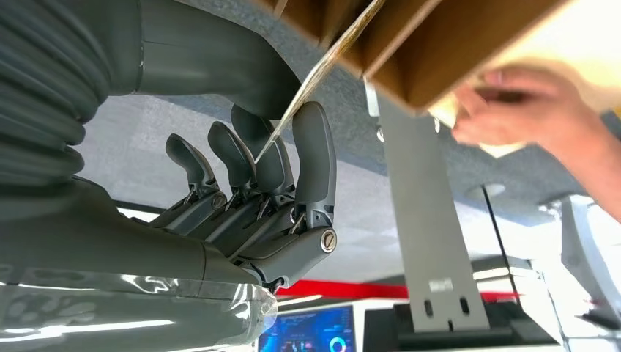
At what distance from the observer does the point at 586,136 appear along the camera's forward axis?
279 mm

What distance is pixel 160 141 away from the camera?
1.540 m

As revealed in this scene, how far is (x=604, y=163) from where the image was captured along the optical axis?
0.299 m

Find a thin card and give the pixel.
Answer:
[322, 63]

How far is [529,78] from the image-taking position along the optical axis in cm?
25.4

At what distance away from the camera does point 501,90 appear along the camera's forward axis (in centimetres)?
26.9

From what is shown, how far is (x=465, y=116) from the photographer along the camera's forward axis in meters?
0.273

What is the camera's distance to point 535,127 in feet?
0.852
